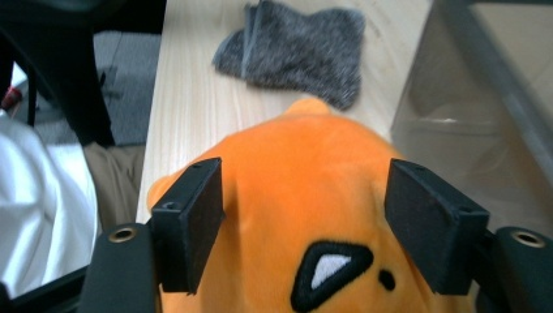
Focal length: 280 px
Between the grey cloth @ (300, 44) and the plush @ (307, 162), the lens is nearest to the plush.
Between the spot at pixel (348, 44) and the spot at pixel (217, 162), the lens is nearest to the spot at pixel (217, 162).
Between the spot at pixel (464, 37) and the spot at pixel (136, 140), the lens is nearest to the spot at pixel (464, 37).
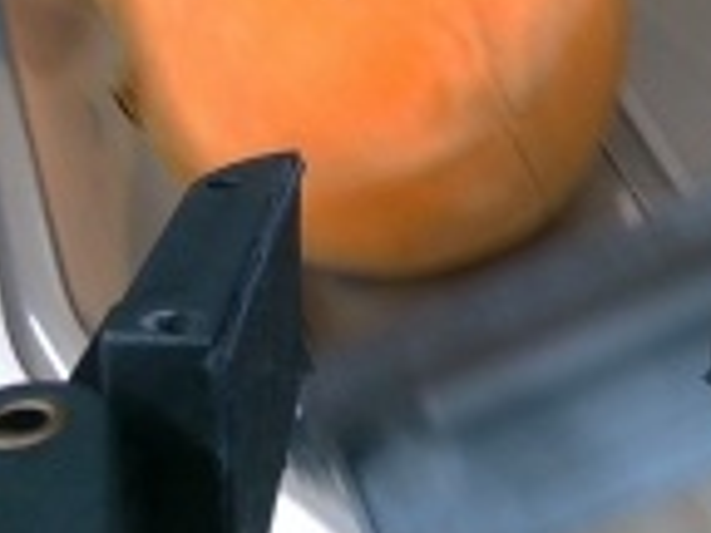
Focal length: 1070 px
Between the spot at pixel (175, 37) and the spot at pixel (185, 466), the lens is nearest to the spot at pixel (185, 466).
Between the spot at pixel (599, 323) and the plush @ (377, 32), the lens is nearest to the spot at pixel (599, 323).
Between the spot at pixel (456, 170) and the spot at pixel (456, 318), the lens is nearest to the spot at pixel (456, 318).
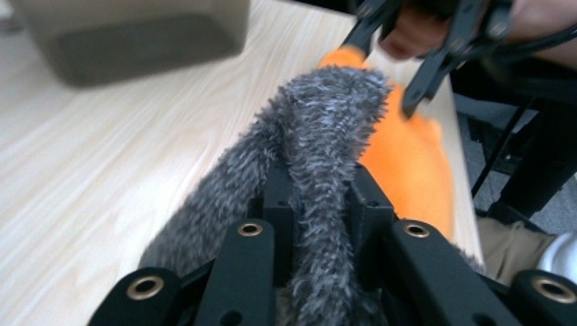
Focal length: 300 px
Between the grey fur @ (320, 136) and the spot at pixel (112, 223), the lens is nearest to the grey fur @ (320, 136).
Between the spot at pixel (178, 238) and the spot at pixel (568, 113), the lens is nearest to the spot at pixel (178, 238).
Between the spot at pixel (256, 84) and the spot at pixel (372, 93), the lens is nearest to the spot at pixel (372, 93).
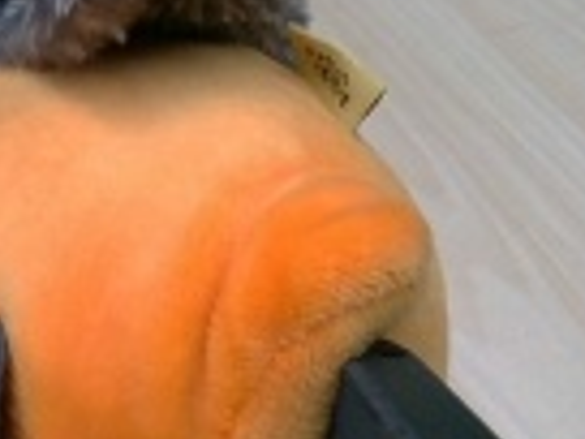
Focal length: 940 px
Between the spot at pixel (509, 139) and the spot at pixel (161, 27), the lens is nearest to the spot at pixel (161, 27).
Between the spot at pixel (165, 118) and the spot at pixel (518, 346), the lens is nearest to the spot at pixel (165, 118).
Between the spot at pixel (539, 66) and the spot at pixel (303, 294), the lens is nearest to the spot at pixel (303, 294).
